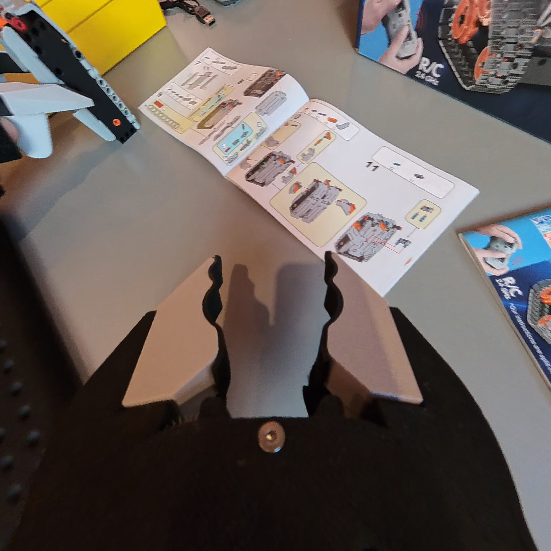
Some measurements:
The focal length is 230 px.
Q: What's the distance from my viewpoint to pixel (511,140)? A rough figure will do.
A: 19 cm
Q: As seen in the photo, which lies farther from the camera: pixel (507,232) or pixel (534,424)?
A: pixel (507,232)
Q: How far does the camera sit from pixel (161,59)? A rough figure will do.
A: 32 cm
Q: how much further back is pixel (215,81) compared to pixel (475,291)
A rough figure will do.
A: 12 cm
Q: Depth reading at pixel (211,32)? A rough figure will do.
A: 32 cm
